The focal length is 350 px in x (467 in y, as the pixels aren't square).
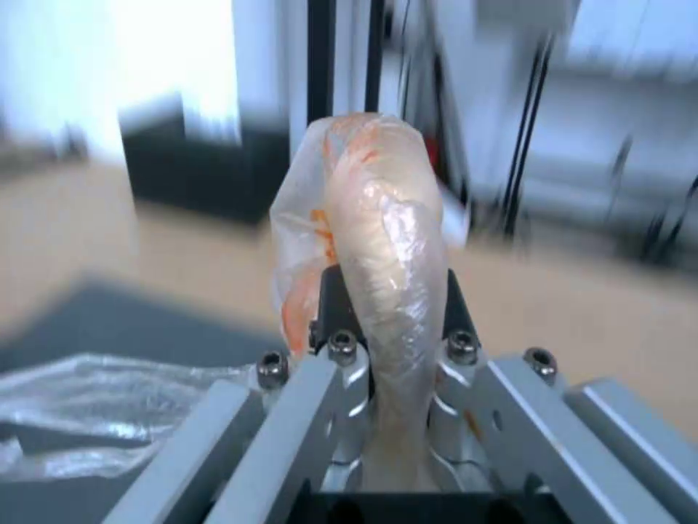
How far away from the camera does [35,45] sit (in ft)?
2.066

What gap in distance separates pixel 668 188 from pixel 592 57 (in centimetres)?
95.9

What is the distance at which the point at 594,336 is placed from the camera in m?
0.382

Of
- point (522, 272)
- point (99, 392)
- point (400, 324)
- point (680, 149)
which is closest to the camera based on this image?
point (400, 324)

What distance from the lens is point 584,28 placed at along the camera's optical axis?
207.8 centimetres

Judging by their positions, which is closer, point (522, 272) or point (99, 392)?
point (99, 392)

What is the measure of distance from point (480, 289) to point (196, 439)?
1.354 feet

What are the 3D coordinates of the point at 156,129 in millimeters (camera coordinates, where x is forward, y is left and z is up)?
(481, 265, 133)

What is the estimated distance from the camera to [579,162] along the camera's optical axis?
251.5 cm

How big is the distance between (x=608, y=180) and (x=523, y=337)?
8.868 ft

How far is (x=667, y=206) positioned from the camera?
2422 millimetres

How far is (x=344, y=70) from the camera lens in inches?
43.00

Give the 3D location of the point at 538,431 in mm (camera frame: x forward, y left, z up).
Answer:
(64, -34, -23)

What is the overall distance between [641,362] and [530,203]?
2.573 m

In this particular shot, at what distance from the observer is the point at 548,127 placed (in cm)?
249.4

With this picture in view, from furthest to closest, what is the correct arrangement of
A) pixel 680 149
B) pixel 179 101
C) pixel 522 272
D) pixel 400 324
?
1. pixel 680 149
2. pixel 179 101
3. pixel 522 272
4. pixel 400 324

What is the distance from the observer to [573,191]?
255.6cm

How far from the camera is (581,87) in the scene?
7.721ft

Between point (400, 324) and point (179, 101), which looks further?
point (179, 101)

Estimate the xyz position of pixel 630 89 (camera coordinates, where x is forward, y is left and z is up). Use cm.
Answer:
(228.2, -181.0, 82.6)

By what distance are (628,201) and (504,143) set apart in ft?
2.964

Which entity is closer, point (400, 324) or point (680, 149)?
point (400, 324)

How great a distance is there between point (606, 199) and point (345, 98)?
2.299 meters
